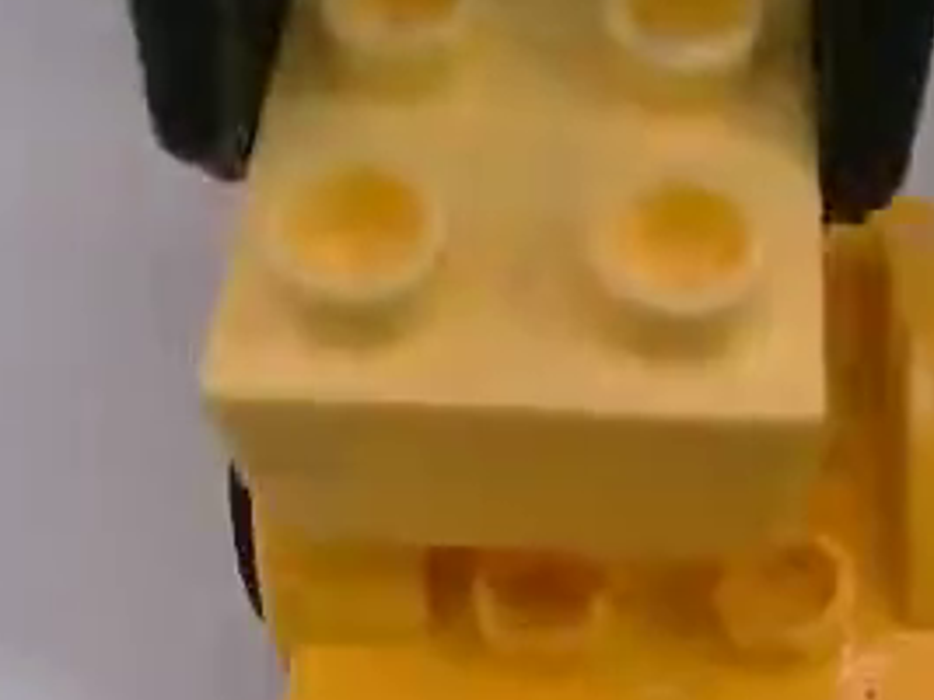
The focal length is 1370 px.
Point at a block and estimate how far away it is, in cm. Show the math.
Pixel: (519, 313)
Endpoints: (241, 221), (821, 242)
Apparent span = √((821 − 241)² + (242 − 221)²) = 580 px
Real span ≈ 3.2 cm
Depth = focal length × real span / apparent span = 1370 × 3.2 / 580 = 7.6 cm
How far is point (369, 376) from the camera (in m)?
0.07
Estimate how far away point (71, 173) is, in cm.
14.4
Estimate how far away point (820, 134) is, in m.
0.08
